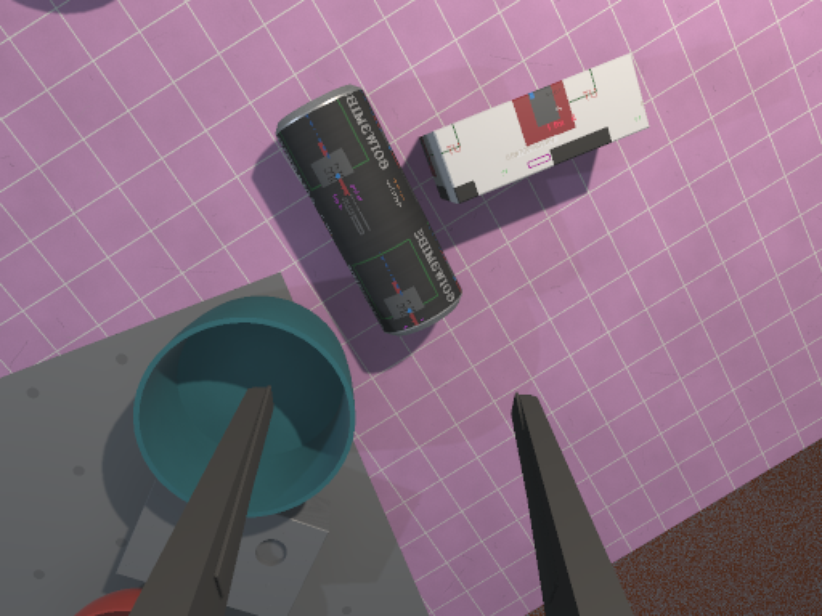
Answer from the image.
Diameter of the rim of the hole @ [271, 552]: 1.9 centimeters
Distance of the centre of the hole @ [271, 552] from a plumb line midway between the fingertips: 19.9 centimeters
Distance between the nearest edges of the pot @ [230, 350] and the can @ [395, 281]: 2.8 centimeters
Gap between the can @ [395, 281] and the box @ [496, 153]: 1.6 centimeters
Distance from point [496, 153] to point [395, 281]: 8.5 centimeters
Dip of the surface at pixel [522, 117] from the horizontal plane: 0°
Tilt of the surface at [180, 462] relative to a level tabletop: 89°
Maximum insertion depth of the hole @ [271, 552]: 0.5 centimeters
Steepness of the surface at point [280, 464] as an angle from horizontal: 86°
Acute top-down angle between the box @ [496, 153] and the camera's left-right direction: 21°
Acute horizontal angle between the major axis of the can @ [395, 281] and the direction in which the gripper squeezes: 61°
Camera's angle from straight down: 15°
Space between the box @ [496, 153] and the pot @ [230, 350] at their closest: 10.4 centimeters
